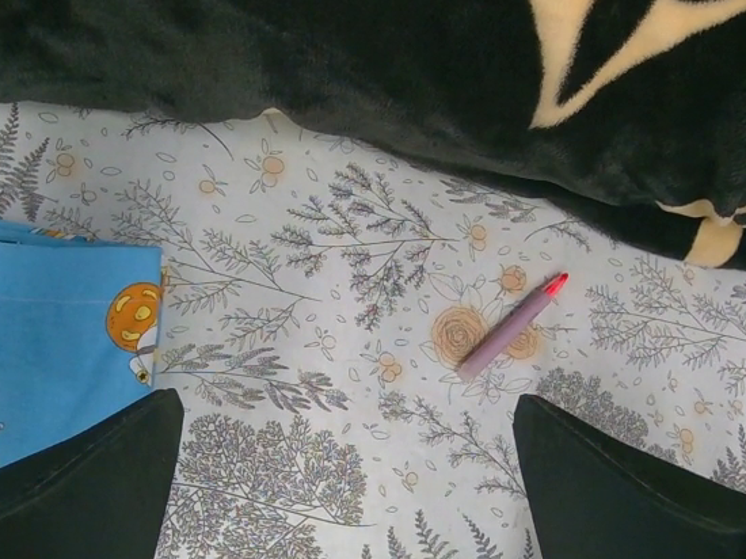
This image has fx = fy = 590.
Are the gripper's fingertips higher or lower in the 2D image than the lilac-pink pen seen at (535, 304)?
lower
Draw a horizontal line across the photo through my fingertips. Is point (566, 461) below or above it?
below
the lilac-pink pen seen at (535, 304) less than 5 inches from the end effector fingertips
no
